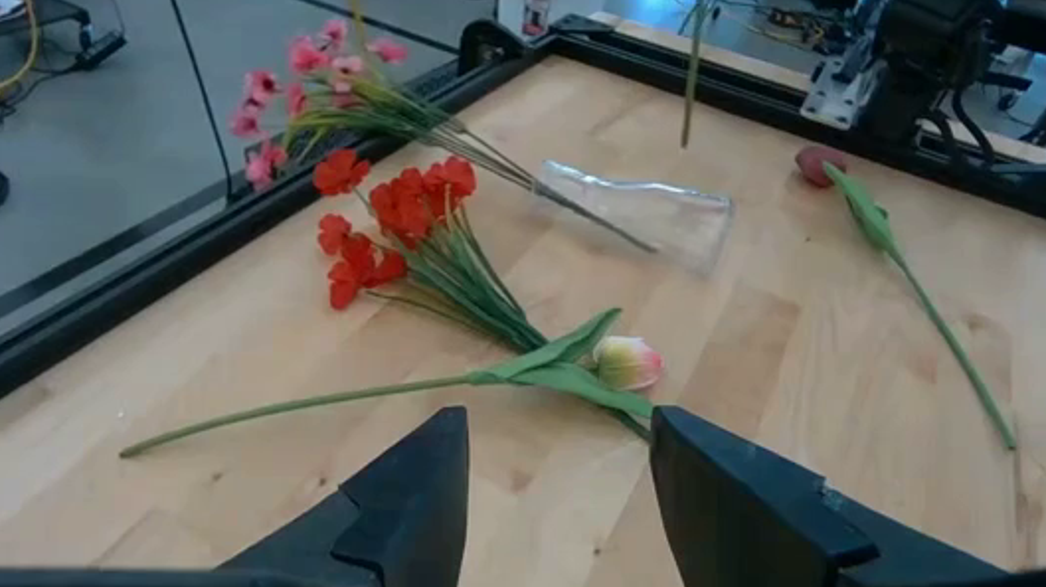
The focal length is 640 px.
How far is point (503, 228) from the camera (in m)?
0.49
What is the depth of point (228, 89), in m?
2.48
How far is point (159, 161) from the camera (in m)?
2.12
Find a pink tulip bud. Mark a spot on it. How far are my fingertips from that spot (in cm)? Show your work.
Where the fingertips would meet: pixel (559, 446), depth ≈ 11.0 cm
Pink tulip bud: pixel (627, 360), depth ≈ 36.3 cm
Ahead = object depth - fingertip depth = 36.3 - 11.0 = 25.3 cm
Right of the fingertips ≈ 6.2 cm
Down from the fingertips ≈ -0.4 cm
Straight-line distance = sqrt(ahead^2 + right^2 + down^2) = sqrt(25.3^2 + 6.2^2 + (-0.4)^2) = 26.1 cm
